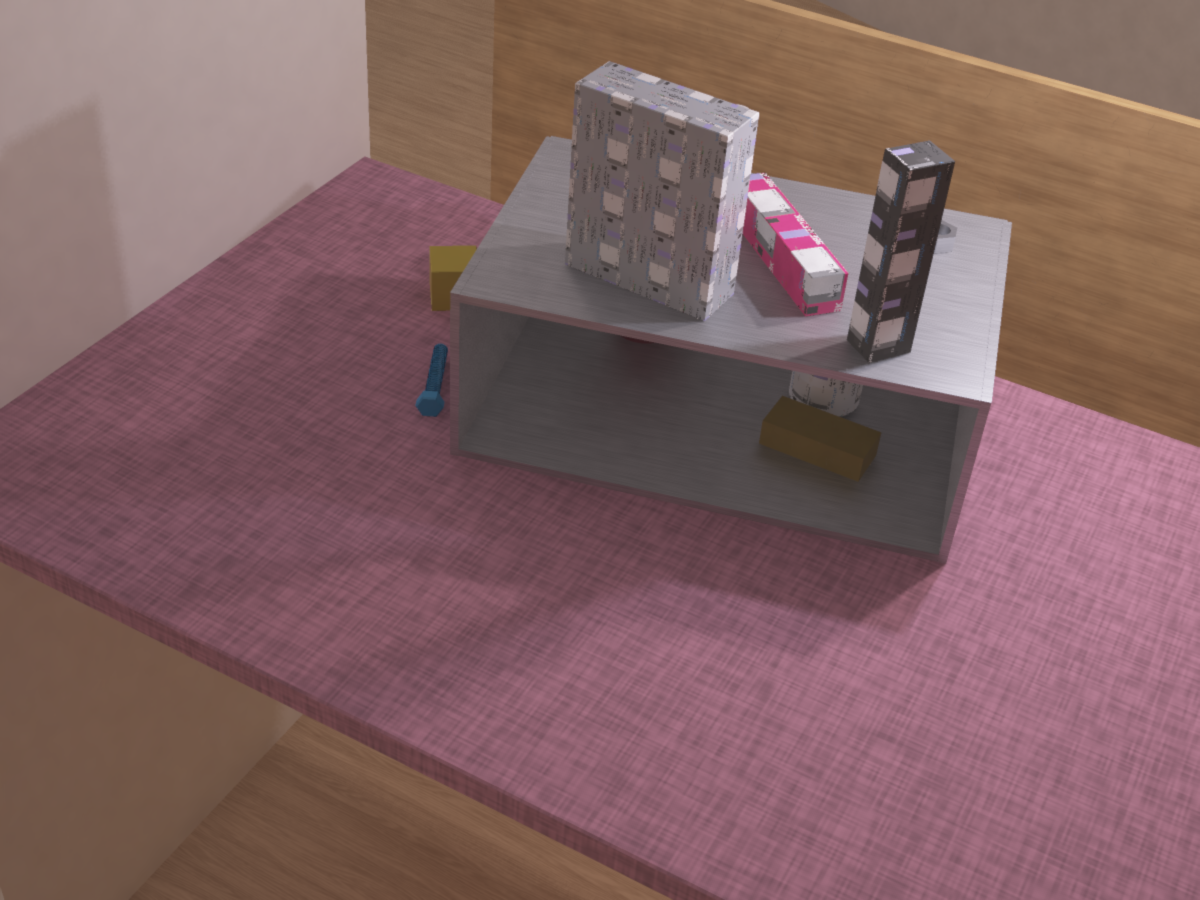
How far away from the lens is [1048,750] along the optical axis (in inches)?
51.49

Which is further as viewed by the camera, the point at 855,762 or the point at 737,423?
the point at 737,423

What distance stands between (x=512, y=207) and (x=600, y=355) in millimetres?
209

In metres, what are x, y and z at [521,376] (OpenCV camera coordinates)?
(-0.082, -0.077, 1.644)

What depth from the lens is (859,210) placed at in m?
1.590

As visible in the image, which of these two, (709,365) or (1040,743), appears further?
(709,365)

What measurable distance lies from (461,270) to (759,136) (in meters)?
0.574

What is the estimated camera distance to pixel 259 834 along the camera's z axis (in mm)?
2226

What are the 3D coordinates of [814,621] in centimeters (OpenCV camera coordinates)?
(19.2, 15.4, 140.7)

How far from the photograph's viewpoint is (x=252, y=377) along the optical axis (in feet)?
5.343

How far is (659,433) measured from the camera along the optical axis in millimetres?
1585

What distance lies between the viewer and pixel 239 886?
2.159 m

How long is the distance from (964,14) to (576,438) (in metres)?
3.056

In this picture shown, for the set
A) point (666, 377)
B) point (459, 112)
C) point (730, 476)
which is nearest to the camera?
point (730, 476)

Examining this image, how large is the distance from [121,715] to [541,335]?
2.444ft

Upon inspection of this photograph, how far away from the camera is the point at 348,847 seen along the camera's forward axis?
7.279 feet

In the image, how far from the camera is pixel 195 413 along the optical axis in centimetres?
157.8
